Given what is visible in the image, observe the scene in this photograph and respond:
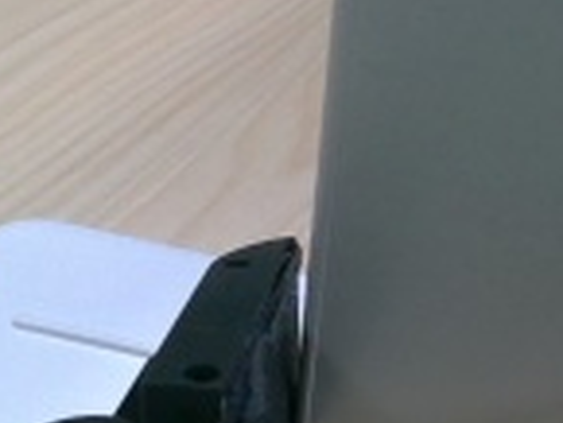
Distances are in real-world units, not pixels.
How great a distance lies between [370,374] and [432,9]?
4.1 centimetres

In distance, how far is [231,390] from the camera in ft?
0.246

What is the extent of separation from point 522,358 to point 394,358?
0.51 inches

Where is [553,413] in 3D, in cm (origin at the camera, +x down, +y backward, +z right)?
(2.1, -8.5, 2.9)

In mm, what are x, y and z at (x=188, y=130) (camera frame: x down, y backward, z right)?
(-28, -303, -31)

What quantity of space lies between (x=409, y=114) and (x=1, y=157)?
0.243m

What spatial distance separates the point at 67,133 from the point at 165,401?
9.31 inches

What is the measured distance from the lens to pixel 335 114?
0.070 meters

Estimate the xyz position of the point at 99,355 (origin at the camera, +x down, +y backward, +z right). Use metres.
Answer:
(0.037, -0.220, -0.045)

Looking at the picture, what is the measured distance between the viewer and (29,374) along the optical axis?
216 millimetres

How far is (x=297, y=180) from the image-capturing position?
286 millimetres

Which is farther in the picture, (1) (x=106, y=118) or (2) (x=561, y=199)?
(1) (x=106, y=118)

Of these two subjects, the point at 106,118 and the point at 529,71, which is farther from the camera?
the point at 106,118

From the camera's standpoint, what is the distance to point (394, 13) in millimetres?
63

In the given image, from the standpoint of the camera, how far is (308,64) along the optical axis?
1.104 feet

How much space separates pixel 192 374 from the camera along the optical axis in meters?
0.078

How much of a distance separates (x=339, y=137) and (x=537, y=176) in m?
0.017

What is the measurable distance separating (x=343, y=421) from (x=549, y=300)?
29mm

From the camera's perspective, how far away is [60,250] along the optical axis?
9.65 inches

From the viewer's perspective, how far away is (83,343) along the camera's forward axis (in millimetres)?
223

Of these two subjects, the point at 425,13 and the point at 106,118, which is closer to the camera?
the point at 425,13
